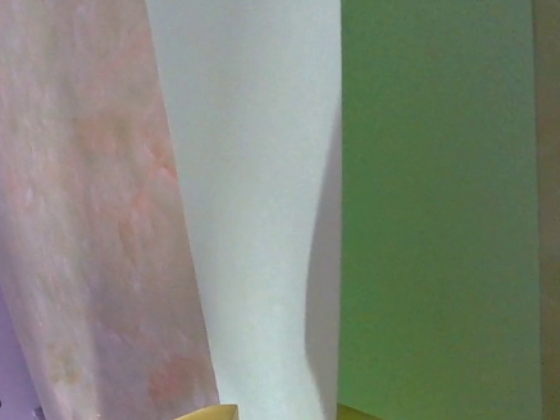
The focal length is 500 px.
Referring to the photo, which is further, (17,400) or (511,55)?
(17,400)

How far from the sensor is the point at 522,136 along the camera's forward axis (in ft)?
0.224

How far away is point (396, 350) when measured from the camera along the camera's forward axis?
0.095m

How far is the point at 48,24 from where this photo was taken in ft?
0.652

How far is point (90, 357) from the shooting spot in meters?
0.301

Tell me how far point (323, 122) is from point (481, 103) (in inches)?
1.18

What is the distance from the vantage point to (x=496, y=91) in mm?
69

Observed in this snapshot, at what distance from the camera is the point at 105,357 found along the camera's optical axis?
0.272m

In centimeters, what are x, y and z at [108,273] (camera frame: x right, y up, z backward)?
(-7.9, -2.9, -22.6)

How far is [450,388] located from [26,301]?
0.435 metres

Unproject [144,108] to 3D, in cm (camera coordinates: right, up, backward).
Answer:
(-4.2, 3.1, -15.3)

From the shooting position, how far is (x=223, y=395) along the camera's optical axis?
160 mm

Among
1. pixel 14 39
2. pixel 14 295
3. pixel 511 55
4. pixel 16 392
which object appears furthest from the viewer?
pixel 16 392

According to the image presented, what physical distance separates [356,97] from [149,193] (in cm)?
9.9

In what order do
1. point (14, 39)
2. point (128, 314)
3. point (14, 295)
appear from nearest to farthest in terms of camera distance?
point (128, 314)
point (14, 39)
point (14, 295)

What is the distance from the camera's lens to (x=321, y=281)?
0.106m

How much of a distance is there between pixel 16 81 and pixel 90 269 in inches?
4.27

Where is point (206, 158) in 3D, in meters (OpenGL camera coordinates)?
(-0.019, 0.013, -0.128)

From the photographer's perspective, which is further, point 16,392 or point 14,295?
point 16,392

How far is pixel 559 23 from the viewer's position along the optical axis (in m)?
0.062

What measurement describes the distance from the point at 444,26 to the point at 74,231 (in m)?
0.220

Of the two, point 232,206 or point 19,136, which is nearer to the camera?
point 232,206

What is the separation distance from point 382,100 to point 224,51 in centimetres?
4.4
